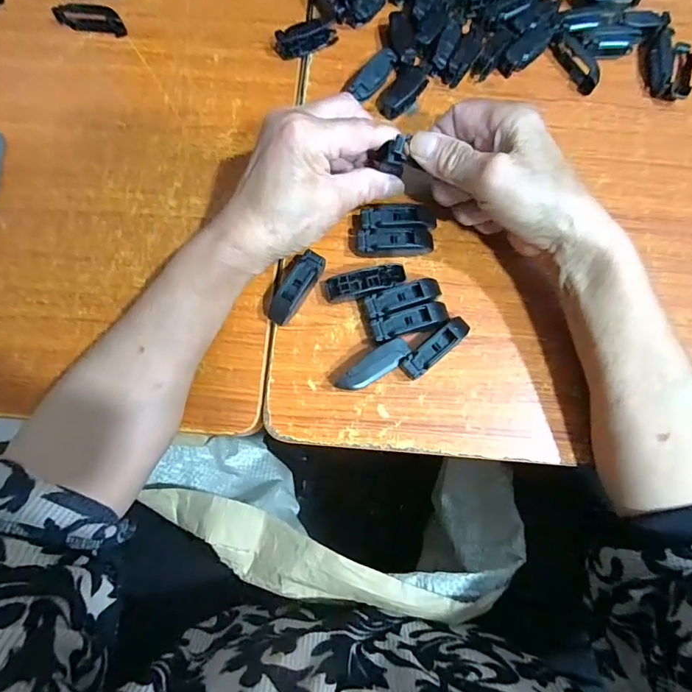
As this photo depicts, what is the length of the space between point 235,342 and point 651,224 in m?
0.33

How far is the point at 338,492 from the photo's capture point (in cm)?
62.1

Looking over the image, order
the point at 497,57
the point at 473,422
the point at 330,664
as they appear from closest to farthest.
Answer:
the point at 330,664 → the point at 473,422 → the point at 497,57

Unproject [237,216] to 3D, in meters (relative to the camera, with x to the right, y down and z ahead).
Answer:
(-0.067, -0.080, 0.276)

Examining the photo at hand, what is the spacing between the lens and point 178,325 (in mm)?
275

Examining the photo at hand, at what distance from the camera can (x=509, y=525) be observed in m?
0.37

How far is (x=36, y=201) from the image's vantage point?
346 mm

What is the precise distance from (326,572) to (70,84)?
430 millimetres

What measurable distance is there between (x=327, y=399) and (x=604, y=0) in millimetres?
398

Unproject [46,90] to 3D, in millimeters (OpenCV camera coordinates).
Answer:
(-242, -206, 365)

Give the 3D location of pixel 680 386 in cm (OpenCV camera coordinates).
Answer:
(19.4, 2.4, 25.3)

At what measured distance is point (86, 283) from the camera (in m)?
0.33

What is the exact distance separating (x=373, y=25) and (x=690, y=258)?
12.30 inches

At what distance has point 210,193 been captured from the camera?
13.49 inches

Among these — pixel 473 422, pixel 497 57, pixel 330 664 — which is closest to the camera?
pixel 330 664

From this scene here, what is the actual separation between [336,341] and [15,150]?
0.29 metres

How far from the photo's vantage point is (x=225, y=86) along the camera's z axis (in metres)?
0.36

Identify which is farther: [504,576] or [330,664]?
[504,576]

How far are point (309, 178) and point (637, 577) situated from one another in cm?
31.1

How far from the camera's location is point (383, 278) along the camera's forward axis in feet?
1.03

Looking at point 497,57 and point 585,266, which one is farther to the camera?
point 497,57

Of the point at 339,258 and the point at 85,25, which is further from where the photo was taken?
the point at 85,25

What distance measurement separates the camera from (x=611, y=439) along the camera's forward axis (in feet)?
0.89
